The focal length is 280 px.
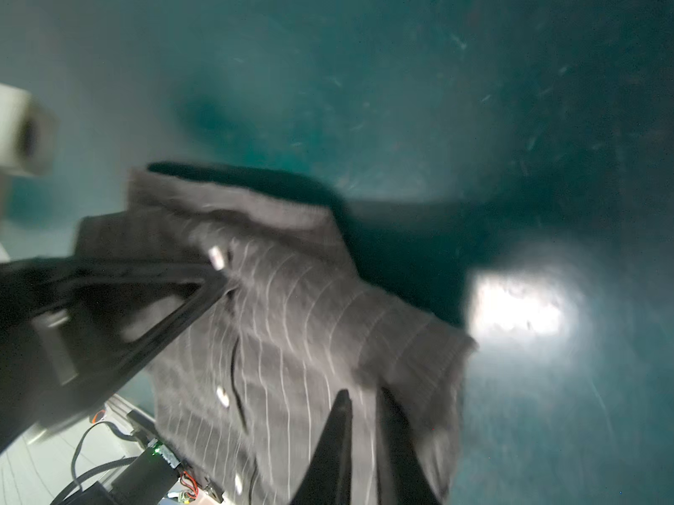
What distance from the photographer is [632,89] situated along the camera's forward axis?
0.217 feet

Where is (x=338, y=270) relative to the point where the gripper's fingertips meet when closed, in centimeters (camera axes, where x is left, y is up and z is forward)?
(0.3, 4.2, 2.1)

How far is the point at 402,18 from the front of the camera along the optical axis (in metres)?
0.086

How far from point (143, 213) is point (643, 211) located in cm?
21.6

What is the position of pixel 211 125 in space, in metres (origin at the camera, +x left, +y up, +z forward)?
(0.063, 0.060, 0.145)

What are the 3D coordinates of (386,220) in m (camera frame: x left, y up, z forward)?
(-0.021, 0.012, 0.116)

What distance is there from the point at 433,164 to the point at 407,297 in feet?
0.183

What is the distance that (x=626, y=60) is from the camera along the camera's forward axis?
65 mm

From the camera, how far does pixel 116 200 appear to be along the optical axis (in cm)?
22.7

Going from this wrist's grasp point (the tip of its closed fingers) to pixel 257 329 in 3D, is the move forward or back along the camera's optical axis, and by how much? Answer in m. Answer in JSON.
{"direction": "forward", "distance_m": 0.048}

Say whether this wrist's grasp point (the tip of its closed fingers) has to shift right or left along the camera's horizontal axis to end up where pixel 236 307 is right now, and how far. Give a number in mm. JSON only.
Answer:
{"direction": "left", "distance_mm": 57}

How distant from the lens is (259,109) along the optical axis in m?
0.127

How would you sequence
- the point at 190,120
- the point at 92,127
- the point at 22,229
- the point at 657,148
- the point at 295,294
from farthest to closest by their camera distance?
the point at 22,229 > the point at 92,127 > the point at 190,120 > the point at 295,294 > the point at 657,148

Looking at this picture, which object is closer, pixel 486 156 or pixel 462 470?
pixel 486 156

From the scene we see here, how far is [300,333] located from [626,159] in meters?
0.115

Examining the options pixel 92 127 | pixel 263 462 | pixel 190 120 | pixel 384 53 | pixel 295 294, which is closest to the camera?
pixel 384 53

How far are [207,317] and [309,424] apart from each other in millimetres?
81

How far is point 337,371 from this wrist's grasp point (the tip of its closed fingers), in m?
0.012

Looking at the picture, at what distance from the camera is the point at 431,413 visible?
0.276 feet

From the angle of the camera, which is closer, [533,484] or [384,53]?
[384,53]

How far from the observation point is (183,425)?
24.0 centimetres

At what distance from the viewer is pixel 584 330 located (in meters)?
0.094

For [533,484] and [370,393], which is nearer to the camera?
[370,393]

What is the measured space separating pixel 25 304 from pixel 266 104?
118 mm

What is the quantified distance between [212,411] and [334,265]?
0.508 ft

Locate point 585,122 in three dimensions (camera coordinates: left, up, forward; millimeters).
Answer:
(-68, 33, 73)

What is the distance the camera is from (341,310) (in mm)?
102
